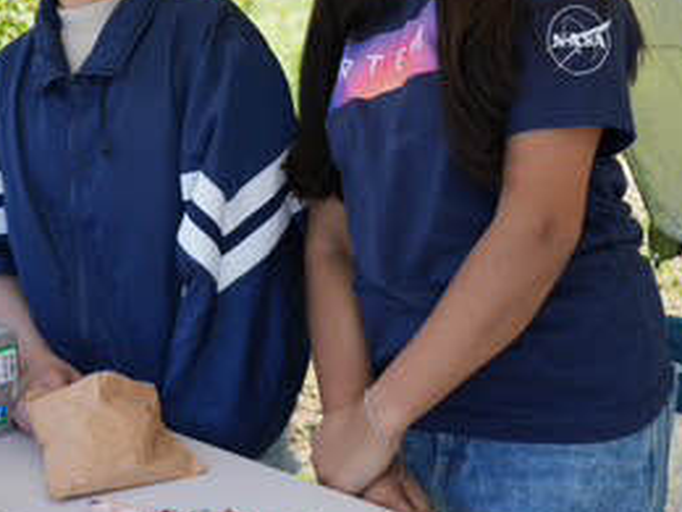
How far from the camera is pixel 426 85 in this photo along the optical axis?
142 centimetres

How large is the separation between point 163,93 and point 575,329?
0.64m

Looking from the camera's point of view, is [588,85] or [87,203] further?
[87,203]

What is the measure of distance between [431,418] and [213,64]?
0.58 metres

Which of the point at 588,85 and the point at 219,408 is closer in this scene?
the point at 588,85

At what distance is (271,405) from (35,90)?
22.6 inches

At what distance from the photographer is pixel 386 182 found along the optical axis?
4.80ft

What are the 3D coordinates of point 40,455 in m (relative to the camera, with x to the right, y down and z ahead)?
(-0.38, 0.25, 1.46)

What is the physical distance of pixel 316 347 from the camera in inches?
65.2

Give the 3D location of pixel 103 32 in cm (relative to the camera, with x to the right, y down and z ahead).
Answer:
(-34, -32, 160)

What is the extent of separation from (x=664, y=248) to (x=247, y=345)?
10.4ft

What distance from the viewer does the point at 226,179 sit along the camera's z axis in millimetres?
1602

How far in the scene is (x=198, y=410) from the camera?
5.38 ft

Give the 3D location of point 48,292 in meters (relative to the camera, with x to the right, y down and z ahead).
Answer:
(-0.43, 0.05, 1.68)

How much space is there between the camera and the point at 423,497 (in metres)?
1.50

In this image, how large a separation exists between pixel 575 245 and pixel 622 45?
254 mm

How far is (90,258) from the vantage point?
64.8 inches

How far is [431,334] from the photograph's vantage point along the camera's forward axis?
4.66 ft

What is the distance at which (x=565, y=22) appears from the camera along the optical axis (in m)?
1.37

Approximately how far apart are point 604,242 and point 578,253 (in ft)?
0.13
